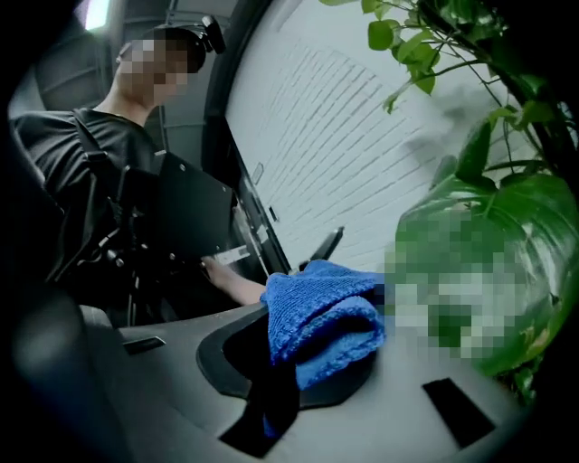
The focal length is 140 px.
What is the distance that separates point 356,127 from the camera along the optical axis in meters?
0.565

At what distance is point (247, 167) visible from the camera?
5.233ft

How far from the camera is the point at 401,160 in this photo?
47.1 cm

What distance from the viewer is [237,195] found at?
104.01 inches

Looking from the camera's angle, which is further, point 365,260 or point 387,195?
point 365,260

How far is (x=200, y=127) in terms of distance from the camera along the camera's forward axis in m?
1.643

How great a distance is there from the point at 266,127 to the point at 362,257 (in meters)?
1.352

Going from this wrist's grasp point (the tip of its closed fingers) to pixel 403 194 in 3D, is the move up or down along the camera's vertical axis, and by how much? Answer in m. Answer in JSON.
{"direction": "up", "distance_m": 0.222}

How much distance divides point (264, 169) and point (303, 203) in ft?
2.033

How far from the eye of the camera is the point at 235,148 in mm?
1684

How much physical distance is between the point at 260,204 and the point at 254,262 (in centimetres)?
214.6

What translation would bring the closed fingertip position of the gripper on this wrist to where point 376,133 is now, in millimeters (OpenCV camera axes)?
(422, -522, 399)

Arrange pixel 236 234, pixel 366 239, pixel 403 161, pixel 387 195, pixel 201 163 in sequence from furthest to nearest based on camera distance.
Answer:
pixel 236 234, pixel 201 163, pixel 366 239, pixel 387 195, pixel 403 161

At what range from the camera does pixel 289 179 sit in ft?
3.537

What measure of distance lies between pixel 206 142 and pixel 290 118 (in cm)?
202.4

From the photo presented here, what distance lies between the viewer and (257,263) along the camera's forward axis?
3.334 meters

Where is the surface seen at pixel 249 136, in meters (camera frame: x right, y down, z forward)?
(-0.470, -1.104, 1.360)

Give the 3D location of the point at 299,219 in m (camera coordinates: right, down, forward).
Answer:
(0.084, -0.102, 1.134)

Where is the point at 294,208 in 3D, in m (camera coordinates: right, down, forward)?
(0.039, -0.196, 1.149)

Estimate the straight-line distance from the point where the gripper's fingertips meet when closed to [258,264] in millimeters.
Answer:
3398

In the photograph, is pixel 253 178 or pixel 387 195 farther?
pixel 253 178

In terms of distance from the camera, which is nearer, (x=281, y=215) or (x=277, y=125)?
(x=277, y=125)

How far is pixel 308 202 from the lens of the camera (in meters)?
0.997

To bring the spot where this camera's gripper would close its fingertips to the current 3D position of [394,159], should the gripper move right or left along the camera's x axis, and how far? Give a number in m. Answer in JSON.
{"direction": "right", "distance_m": 0.486}

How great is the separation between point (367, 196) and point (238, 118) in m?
1.878

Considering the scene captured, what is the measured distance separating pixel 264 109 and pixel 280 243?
1376mm

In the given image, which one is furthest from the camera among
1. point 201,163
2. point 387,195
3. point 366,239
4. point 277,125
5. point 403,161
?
point 201,163
